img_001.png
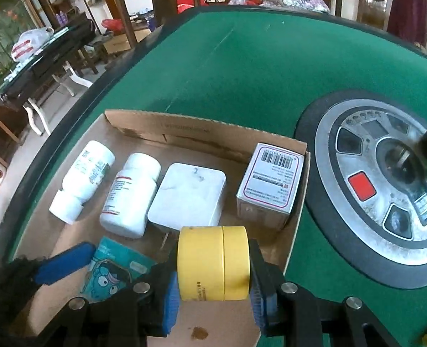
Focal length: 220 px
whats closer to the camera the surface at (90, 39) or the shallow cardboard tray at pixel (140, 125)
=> The shallow cardboard tray at pixel (140, 125).
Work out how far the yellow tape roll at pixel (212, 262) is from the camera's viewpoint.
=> 93mm.
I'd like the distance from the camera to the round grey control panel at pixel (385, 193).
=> 144mm.
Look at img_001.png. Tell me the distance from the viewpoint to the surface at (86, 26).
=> 1114mm.
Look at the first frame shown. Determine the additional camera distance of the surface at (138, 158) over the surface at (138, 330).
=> 106mm.
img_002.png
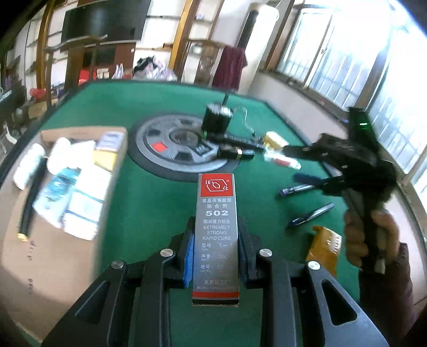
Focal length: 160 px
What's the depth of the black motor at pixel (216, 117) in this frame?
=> 311mm.
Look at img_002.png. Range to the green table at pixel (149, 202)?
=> 195mm.
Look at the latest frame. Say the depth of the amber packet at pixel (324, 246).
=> 186mm.
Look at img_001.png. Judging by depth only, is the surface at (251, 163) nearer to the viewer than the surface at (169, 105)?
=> Yes.
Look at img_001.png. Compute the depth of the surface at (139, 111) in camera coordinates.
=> 190mm.
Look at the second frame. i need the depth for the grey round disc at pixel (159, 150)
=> 265mm.
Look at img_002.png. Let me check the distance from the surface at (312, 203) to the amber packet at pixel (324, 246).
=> 117mm.
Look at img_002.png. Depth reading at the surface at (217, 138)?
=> 320mm.
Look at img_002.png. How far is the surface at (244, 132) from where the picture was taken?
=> 397mm.
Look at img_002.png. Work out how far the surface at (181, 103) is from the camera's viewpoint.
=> 422mm.
